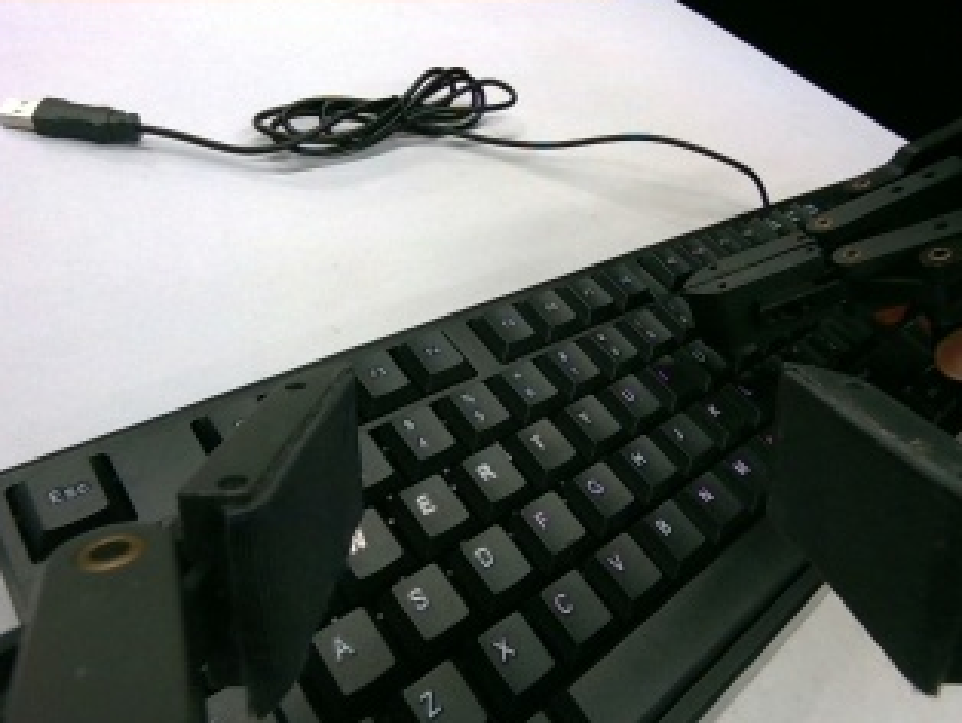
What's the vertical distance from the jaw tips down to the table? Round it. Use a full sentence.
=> The tool tip's height over the table is 3 inches.
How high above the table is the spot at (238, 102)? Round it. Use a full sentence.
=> Relative to the table, the height of the spot at (238, 102) is 0 inches.
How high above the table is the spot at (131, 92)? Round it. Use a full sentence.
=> The spot at (131, 92) is 0 inches above the table.
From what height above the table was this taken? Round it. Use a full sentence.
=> The camera is 6 inches above the table.
